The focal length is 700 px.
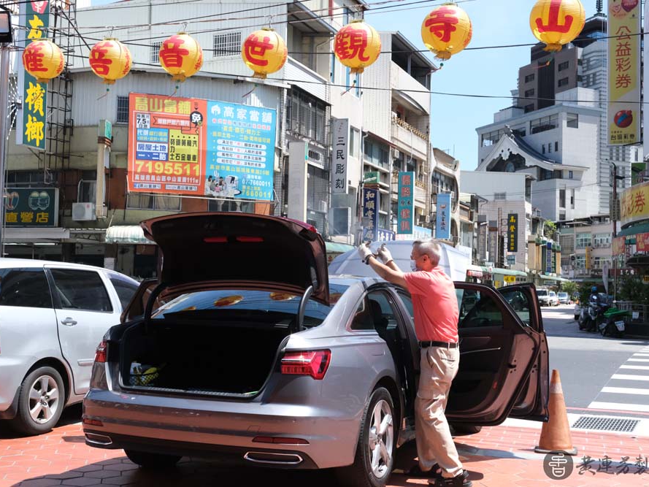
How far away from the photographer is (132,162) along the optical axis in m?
25.4

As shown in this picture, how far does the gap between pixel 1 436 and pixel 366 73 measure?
35.2 meters

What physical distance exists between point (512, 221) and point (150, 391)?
68699 mm

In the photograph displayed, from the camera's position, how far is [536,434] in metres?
7.29

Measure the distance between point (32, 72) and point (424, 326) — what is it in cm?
1189

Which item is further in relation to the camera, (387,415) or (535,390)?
(535,390)

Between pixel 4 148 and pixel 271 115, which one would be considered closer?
pixel 4 148

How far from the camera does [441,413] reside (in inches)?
196

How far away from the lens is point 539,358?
587cm

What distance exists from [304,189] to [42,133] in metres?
9.86

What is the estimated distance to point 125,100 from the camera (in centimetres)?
2719

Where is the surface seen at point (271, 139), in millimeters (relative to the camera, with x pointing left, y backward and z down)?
(2015, -26646, -3922)

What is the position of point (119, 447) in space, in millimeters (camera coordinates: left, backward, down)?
(1317, -4533, 1308)

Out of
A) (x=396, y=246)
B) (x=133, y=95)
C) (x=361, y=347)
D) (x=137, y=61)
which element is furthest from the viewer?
(x=137, y=61)

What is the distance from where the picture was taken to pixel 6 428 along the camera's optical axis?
684 cm

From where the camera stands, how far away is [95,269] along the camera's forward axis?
7795 mm

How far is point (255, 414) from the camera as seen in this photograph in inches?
163

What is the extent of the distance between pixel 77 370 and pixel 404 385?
3553mm

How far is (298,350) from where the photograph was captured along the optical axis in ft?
14.0

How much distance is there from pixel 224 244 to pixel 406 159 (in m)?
38.2

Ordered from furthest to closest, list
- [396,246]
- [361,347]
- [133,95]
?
[133,95] > [396,246] > [361,347]

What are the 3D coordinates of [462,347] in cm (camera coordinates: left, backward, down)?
(-118, -602, 89)

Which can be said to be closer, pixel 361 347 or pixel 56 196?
pixel 361 347
